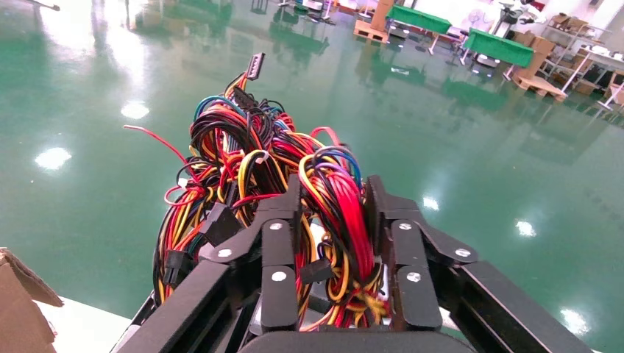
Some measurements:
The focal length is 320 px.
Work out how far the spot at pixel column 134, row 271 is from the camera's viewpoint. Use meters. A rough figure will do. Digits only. 1.21
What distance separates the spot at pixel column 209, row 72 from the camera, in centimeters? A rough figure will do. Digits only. 269
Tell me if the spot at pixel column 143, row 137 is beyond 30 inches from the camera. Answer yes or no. yes
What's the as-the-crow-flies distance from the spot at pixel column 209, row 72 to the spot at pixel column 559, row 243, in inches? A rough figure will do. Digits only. 116
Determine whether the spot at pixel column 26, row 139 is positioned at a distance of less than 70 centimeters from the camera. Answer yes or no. no
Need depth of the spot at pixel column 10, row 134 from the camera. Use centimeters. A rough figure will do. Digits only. 160
